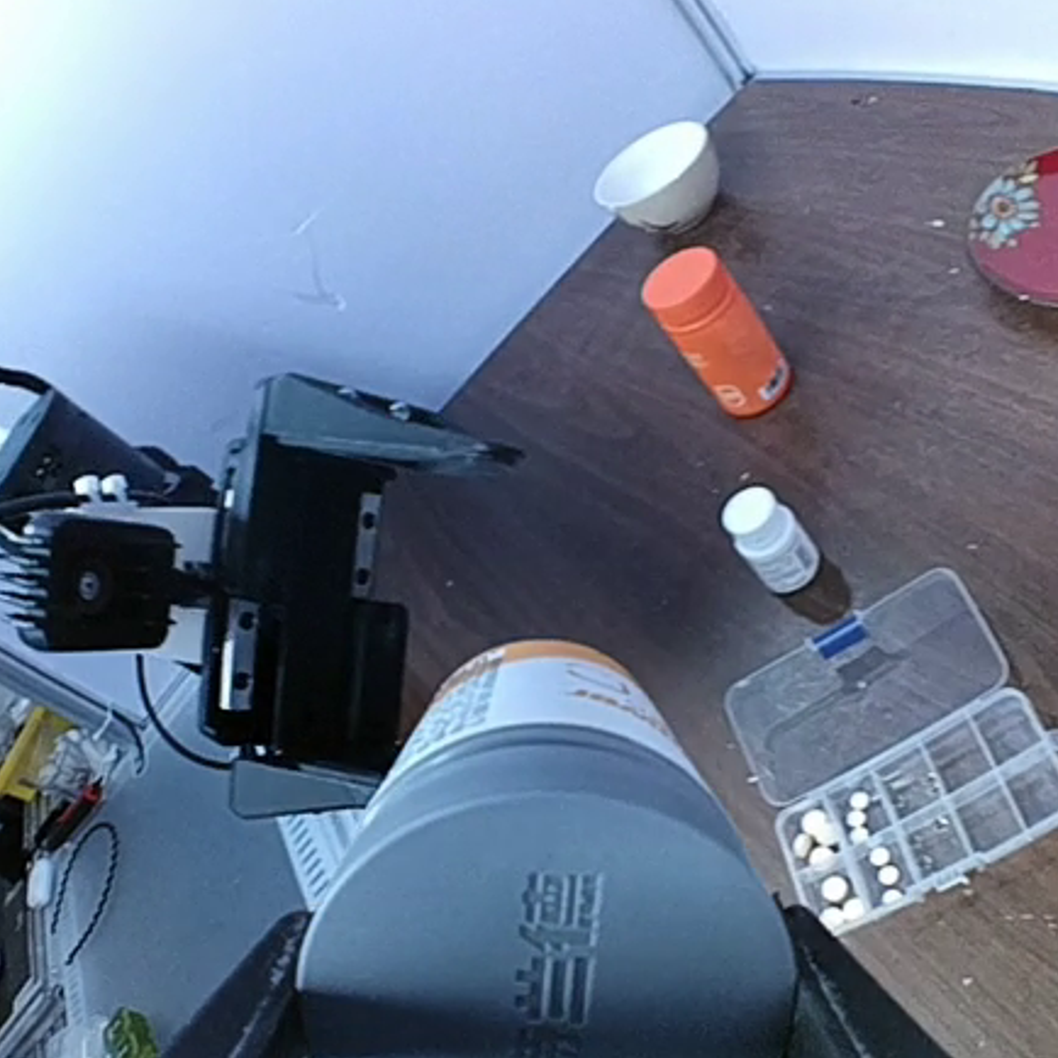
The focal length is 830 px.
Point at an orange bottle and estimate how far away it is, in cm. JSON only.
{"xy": [693, 296], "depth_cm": 46.0}
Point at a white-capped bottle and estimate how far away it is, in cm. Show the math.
Position in the image: (761, 527)
Opposite edges: (747, 558), (795, 521)
Size in the image = √((795 - 747)² + (558 - 521)²) = 61 px
Physical size ≈ 3.1 cm
Distance from the camera = focal length × physical size / size in the image = 830 × 3.1 / 61 = 42.2 cm
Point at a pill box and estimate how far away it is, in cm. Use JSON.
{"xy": [893, 710], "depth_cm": 35.7}
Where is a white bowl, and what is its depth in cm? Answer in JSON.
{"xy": [681, 193], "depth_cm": 65.7}
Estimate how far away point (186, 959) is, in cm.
57.0
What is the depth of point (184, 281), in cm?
69.7
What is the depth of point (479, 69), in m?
0.741
